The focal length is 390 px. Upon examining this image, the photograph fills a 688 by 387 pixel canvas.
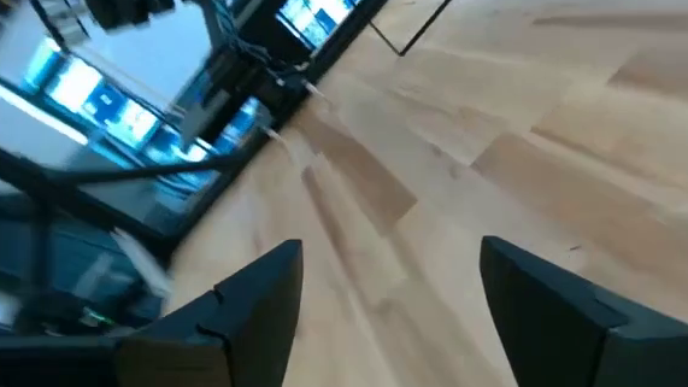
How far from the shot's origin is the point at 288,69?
30.41 inches

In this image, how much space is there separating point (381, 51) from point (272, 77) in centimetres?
22.3

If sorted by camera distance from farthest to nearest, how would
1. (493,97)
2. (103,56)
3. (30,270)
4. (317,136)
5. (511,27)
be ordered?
(103,56) > (30,270) > (317,136) > (511,27) > (493,97)

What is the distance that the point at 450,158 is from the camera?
317 millimetres

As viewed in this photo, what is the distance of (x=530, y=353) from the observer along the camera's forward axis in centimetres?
8.0

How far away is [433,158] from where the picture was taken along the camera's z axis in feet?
1.09

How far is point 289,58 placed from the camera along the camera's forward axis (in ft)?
3.54

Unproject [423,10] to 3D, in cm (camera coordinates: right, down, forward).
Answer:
(11.0, -25.2, 53.0)

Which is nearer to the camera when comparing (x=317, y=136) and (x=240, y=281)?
(x=240, y=281)

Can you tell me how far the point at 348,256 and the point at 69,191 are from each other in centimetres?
56.9

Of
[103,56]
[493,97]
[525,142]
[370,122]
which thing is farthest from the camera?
[103,56]

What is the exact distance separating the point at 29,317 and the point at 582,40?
3.108 ft

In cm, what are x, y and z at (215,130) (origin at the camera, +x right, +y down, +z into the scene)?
(-34.6, -16.9, 106.1)

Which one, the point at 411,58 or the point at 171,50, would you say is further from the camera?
the point at 171,50

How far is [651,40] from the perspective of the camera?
0.770 feet

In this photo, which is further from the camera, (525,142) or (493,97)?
(493,97)

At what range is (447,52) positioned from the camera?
418 millimetres

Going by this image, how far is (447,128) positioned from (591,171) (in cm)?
14.1

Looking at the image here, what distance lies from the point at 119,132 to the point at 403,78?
328.4 cm

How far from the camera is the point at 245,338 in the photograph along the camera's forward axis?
0.07 m

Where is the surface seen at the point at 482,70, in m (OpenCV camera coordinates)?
(0.127, -0.113, 0.352)

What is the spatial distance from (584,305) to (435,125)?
307mm

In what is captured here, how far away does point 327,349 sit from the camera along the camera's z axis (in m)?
0.30
